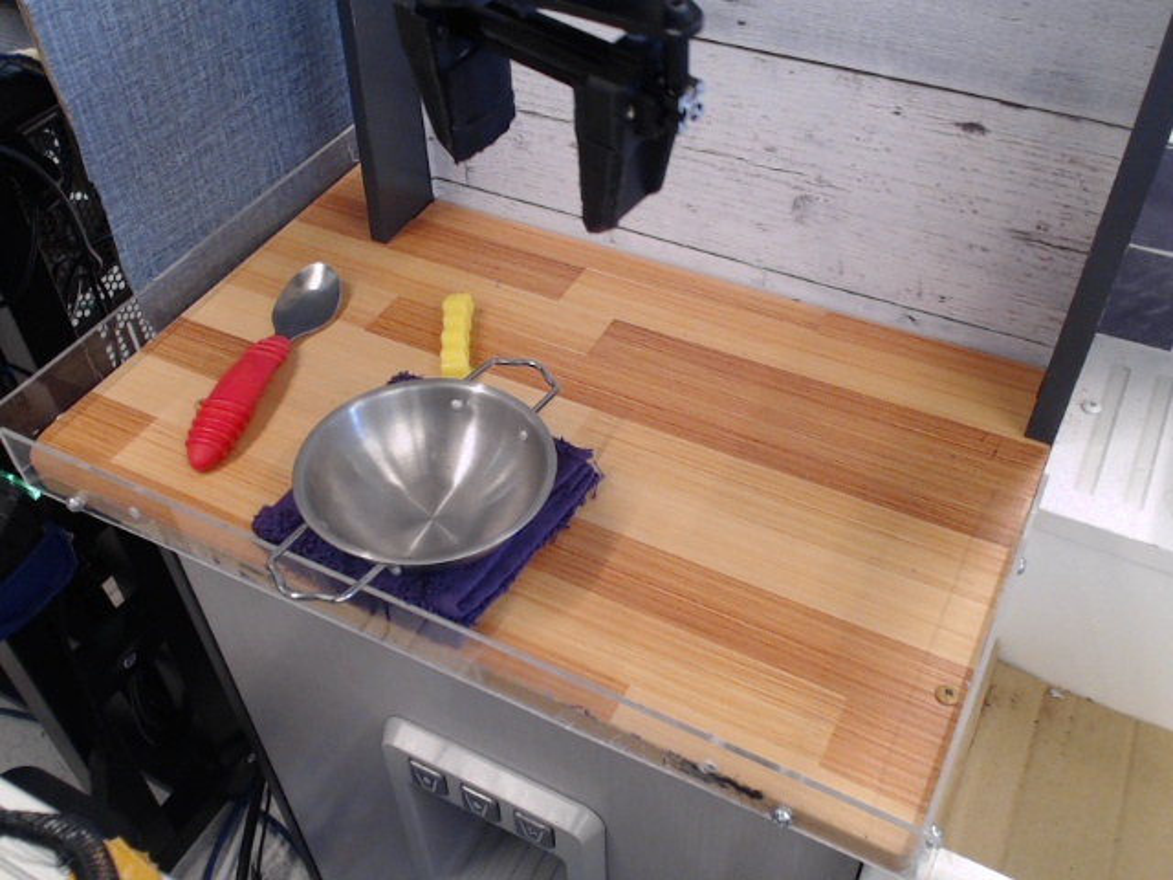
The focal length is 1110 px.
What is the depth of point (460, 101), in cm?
31.8
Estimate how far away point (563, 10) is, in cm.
26.1
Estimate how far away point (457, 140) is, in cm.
32.5
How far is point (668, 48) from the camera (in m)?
0.257
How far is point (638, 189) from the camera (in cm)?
30.8
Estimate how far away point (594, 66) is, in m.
0.274
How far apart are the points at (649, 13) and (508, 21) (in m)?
0.050
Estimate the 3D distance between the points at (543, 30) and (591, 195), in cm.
4.3
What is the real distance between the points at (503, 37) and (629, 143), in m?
0.048
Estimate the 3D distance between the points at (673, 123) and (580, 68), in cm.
3.0
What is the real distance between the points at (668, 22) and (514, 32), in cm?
5.2
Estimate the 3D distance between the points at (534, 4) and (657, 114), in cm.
3.9
